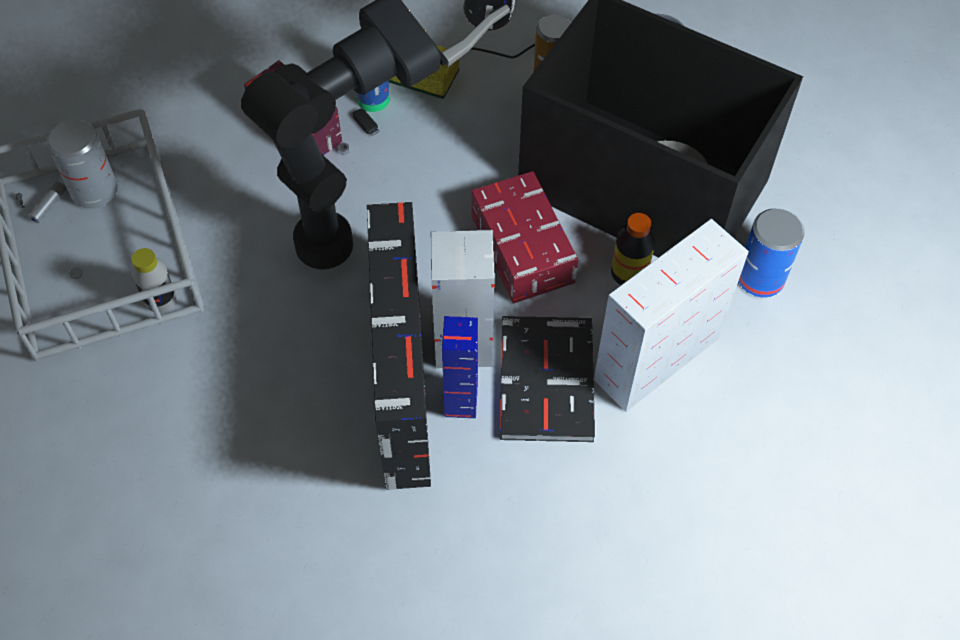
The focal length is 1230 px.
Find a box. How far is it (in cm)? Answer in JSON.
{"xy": [463, 285], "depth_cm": 143.4}
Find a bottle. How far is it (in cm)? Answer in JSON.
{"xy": [152, 278], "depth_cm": 158.4}
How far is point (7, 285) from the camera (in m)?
1.58
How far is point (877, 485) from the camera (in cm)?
152.4
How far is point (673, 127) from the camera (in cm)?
177.3
